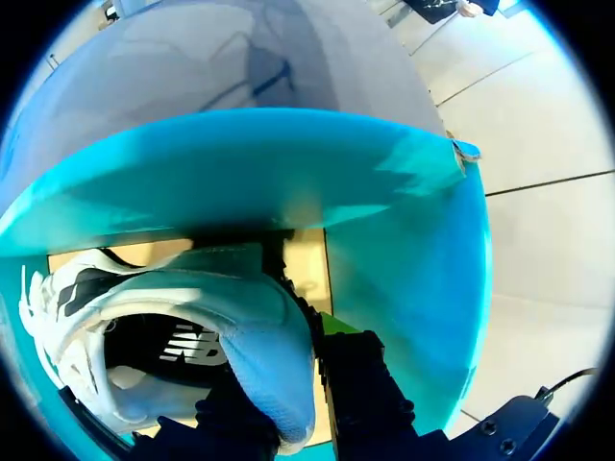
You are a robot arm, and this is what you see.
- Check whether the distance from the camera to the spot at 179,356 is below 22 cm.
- yes
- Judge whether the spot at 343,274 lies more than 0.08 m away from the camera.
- yes
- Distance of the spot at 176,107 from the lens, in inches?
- 5.8 in from the camera.
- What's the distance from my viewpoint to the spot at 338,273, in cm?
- Around 15.1 cm.
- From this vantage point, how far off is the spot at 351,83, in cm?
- I'd estimate 19.7 cm.
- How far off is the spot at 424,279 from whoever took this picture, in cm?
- Looks like 6.6 cm.
